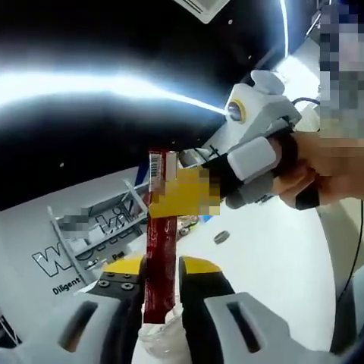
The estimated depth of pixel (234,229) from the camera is 28.2 inches.
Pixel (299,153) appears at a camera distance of 4.1 inches.
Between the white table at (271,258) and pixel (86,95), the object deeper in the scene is pixel (86,95).
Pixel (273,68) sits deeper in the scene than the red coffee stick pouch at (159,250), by 131.5 inches.
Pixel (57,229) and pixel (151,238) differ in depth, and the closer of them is pixel (151,238).
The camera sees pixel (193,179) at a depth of 4.2 inches.
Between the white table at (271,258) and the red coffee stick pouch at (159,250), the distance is 13.6 inches.
